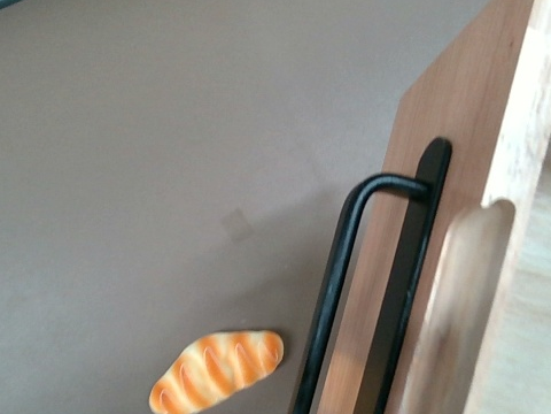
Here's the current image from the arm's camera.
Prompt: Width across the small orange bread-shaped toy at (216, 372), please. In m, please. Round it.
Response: About 0.06 m.

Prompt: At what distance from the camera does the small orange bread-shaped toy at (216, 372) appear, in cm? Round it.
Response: About 40 cm.

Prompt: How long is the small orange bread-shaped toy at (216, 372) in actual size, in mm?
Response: About 134 mm.

